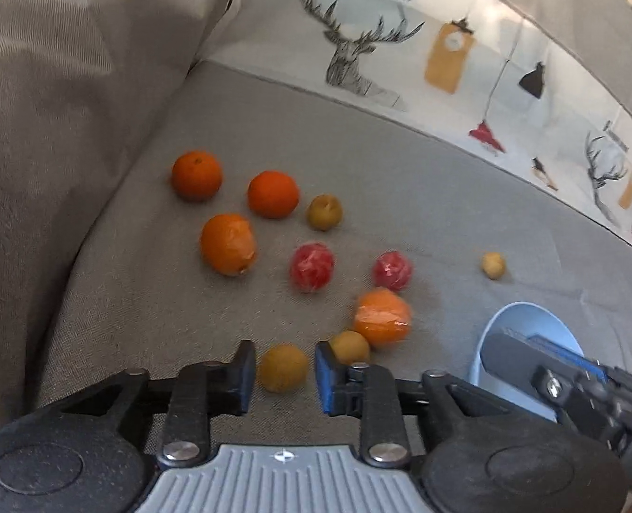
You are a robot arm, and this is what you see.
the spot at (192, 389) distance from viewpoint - 8.2 cm
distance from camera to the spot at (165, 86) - 23.4 cm
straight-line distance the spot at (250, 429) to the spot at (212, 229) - 12.3 cm
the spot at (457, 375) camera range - 24.9 cm
